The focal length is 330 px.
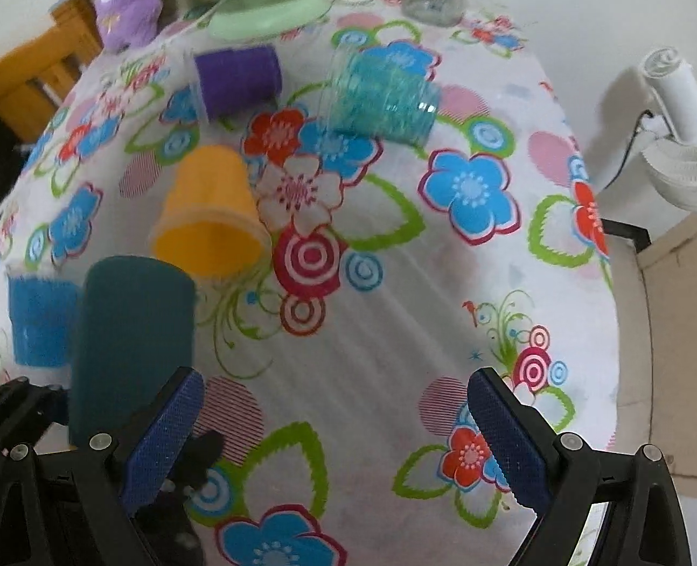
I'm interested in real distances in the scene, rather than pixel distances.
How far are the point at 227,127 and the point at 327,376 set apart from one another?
9.24 inches

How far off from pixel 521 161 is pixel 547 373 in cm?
17.3

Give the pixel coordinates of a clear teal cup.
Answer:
(380, 97)

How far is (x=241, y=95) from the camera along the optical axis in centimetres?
24.3

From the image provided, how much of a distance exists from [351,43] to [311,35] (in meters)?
0.056

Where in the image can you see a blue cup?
(38, 320)

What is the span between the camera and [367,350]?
0.202m

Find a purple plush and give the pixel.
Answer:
(124,0)

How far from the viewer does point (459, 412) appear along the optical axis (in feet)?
0.610

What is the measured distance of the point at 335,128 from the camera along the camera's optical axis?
0.238m

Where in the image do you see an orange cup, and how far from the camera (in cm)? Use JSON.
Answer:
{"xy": [209, 216], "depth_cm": 16.8}

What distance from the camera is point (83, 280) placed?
0.229m

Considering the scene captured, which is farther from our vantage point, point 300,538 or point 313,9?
point 313,9

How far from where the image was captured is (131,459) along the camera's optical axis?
6.0cm

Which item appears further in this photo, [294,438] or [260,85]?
[260,85]

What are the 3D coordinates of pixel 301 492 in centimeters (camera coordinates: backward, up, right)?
(-17.5, -13.0, -2.8)

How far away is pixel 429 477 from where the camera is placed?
17.4 cm

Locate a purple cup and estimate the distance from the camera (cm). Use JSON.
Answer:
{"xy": [237, 78], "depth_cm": 22.9}

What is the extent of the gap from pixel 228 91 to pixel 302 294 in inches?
7.24

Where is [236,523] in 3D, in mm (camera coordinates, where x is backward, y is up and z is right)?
(-167, -160, -72)

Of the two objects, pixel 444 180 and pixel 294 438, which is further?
pixel 444 180

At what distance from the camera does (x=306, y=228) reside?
23.0 cm
